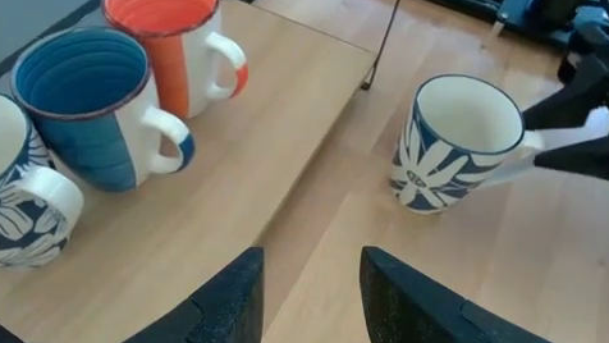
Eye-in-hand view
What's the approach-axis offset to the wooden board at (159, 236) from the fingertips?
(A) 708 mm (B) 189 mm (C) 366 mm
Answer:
B
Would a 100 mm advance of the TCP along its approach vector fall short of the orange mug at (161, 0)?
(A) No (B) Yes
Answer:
B
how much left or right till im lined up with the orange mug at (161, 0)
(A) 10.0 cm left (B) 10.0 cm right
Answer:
A
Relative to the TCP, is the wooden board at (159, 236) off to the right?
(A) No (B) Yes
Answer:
A
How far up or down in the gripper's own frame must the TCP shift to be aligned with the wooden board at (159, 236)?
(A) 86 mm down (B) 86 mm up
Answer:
A
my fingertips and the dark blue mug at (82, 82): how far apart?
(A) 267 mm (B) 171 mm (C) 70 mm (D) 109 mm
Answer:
A
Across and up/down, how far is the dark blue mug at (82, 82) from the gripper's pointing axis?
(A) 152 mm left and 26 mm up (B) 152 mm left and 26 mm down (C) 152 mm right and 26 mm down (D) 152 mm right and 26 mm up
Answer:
A
